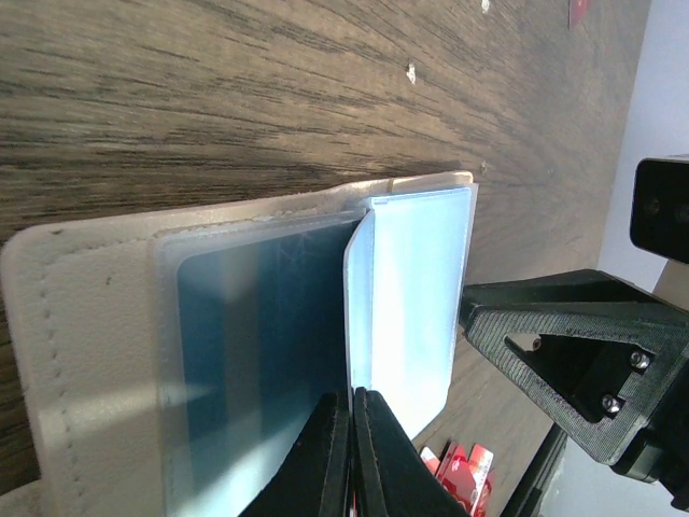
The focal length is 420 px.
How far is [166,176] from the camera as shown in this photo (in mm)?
78

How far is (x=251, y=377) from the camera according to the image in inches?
3.81

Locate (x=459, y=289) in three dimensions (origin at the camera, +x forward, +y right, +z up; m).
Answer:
(0.167, 0.044, -0.011)

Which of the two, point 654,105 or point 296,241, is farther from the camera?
point 654,105

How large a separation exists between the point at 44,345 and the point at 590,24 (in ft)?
1.233

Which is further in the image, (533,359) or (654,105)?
(654,105)

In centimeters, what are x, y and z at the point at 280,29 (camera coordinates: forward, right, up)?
(9.2, -1.5, 5.1)

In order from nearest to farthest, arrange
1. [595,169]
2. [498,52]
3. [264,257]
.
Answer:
[264,257] < [498,52] < [595,169]

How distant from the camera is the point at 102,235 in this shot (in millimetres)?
68

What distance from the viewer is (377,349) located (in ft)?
0.449

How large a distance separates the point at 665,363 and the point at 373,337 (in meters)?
0.111

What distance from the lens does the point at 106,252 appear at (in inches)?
2.69

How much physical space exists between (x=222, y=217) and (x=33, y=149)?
33 millimetres

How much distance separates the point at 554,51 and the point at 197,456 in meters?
0.278

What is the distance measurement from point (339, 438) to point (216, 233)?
4.5 cm

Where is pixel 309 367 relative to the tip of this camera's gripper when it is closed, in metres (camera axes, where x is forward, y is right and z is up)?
(0.017, -0.011, 0.007)

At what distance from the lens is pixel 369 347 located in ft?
0.429

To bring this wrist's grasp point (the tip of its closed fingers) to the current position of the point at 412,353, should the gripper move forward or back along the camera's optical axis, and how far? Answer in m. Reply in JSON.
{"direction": "forward", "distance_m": 0.057}

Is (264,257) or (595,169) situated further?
(595,169)

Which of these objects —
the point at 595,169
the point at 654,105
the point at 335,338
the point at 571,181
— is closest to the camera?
the point at 335,338

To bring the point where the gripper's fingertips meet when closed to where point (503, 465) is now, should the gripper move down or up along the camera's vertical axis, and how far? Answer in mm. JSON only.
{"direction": "down", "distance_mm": 137}

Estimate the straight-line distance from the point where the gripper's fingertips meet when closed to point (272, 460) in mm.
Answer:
30

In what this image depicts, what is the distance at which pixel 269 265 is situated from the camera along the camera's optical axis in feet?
0.313

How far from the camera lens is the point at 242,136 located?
0.293 ft

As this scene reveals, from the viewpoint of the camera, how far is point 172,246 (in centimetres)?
7.7

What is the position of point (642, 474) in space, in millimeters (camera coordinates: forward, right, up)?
(163, 115, -83)

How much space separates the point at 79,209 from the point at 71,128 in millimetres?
12
